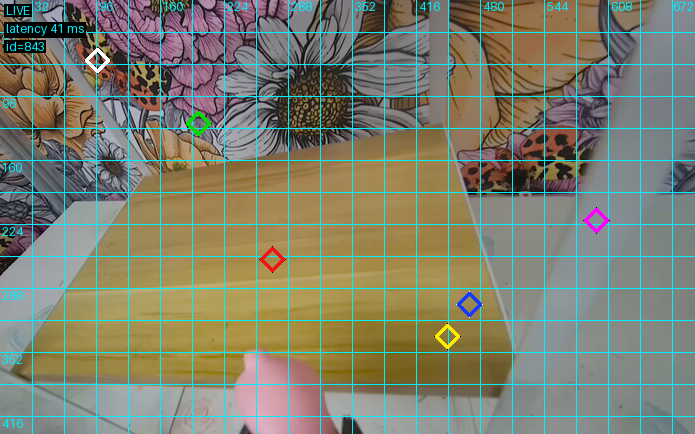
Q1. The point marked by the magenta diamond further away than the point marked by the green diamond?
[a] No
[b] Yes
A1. a

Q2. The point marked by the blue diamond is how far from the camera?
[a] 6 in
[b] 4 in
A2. a

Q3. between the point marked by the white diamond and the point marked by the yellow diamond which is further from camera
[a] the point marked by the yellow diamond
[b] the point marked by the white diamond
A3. b

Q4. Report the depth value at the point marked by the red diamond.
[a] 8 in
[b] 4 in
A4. a

